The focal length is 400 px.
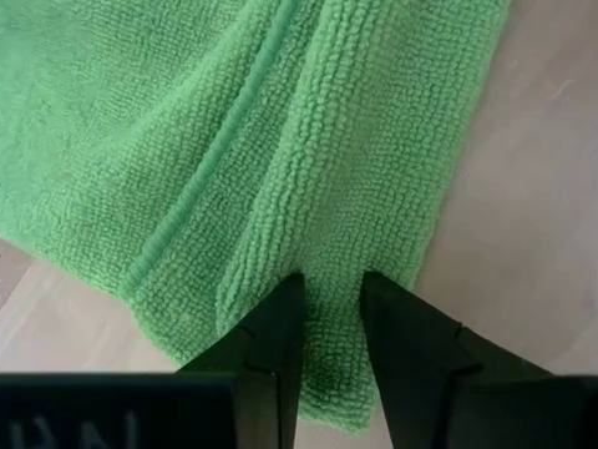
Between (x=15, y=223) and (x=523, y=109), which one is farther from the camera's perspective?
(x=15, y=223)

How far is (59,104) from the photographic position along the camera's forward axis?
0.13 meters

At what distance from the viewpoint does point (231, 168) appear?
112mm

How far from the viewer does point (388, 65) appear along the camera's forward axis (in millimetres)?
104

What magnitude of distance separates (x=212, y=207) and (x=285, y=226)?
0.90 inches

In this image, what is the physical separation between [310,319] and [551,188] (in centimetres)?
6.7

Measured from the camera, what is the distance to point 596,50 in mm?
95

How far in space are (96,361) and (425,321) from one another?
102mm

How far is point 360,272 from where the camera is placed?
4.14 inches

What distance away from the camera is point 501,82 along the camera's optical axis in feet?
0.33

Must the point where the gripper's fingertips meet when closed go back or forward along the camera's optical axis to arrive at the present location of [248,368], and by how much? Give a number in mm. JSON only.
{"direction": "back", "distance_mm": 50}

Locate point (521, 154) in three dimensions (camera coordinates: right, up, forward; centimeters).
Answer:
(5.3, 1.7, 9.7)

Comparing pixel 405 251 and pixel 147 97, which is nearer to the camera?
pixel 405 251

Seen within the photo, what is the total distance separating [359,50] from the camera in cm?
10.1

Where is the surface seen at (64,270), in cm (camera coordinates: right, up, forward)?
(-7.3, -1.4, 12.3)

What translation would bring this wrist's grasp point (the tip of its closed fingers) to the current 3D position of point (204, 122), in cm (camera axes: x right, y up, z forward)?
(-3.6, 5.0, 0.6)

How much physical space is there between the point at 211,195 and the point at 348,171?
0.126 feet

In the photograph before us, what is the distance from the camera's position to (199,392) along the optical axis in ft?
0.11

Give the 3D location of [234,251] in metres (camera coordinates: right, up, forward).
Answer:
(-0.018, -0.008, 0.113)

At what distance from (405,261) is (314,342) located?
3.2cm

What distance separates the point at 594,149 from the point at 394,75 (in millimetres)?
50

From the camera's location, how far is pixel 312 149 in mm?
102

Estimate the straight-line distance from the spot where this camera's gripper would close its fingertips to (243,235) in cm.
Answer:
3.0

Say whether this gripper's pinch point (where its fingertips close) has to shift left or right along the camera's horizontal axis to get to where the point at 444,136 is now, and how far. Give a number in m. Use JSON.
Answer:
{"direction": "right", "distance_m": 0.028}
